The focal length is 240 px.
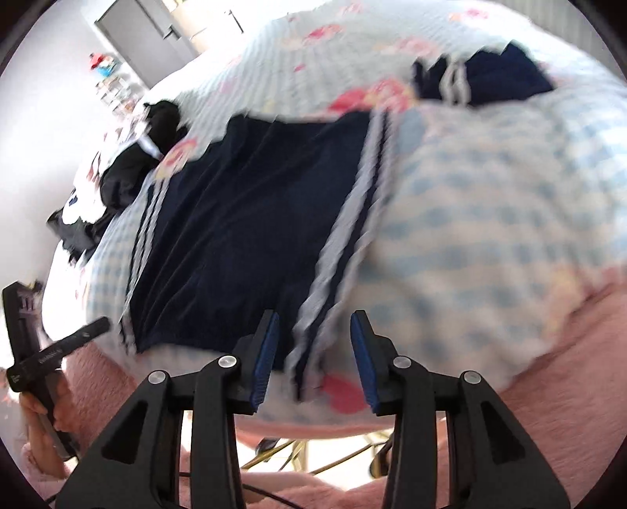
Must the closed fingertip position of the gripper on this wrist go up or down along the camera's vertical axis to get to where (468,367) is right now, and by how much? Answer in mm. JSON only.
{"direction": "down", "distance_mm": 33}

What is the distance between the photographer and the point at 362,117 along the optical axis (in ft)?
0.802

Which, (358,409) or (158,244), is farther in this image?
(158,244)

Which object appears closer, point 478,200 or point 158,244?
point 478,200

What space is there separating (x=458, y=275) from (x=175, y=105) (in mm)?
742

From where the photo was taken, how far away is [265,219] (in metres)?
0.211

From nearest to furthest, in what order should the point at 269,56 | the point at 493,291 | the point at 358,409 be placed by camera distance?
the point at 493,291, the point at 358,409, the point at 269,56

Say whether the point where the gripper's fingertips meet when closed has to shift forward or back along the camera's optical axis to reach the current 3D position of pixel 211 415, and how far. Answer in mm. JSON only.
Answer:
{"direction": "back", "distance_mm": 77}

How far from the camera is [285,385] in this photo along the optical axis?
16.1cm

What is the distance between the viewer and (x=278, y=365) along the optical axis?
6.36 inches

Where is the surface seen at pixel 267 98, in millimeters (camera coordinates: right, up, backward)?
(-84, 292, -374)

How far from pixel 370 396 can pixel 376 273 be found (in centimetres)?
9.9

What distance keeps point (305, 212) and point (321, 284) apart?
0.213 feet

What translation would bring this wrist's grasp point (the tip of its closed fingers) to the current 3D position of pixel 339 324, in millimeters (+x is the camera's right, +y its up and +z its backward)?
(17, -10, -28)

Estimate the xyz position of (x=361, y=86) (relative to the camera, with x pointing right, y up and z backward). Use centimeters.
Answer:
(7.5, 25.9, -29.8)

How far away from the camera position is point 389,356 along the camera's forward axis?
0.267 ft

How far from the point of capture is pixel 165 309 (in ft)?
0.674

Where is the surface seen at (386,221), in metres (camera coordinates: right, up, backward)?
(0.054, 0.025, -0.170)

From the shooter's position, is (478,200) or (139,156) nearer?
(478,200)

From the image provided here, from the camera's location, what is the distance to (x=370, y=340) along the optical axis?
90mm

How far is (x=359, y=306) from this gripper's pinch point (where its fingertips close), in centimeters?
4.1

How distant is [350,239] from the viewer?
0.577 ft

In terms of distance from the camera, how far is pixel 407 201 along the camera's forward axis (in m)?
0.168

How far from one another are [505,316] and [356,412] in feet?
0.398

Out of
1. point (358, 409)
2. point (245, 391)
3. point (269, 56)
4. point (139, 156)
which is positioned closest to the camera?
point (245, 391)

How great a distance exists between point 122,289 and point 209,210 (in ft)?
0.595

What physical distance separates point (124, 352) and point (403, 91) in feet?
1.678
